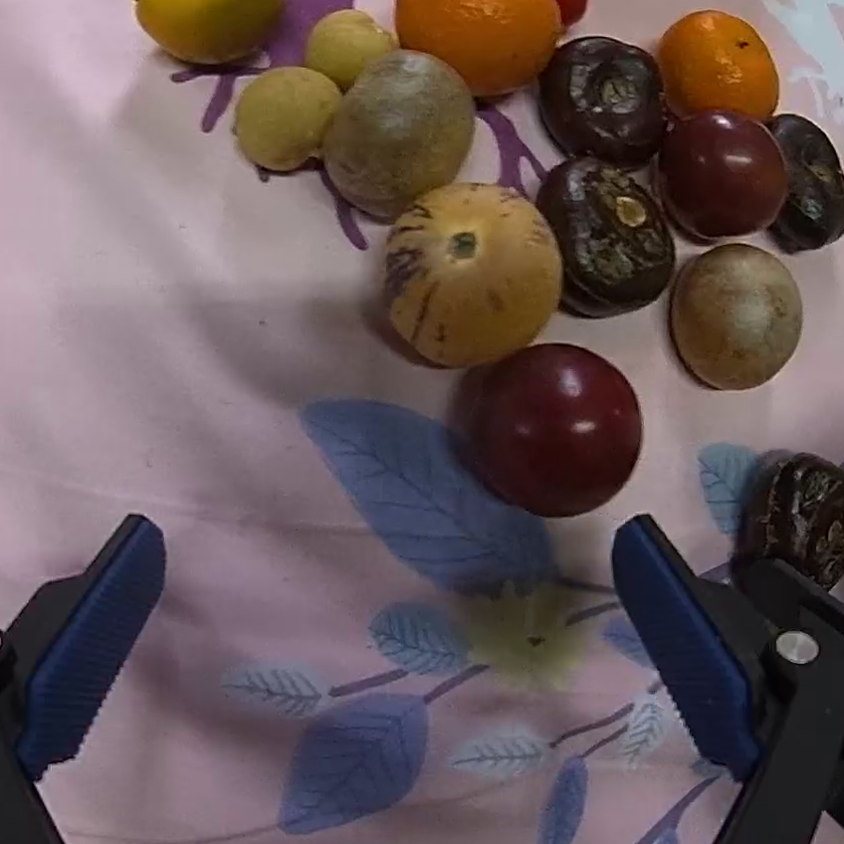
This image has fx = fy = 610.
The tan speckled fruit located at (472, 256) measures 39 mm across.
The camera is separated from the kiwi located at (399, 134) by 131 mm.
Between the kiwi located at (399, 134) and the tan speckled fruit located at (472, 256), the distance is 32 mm.
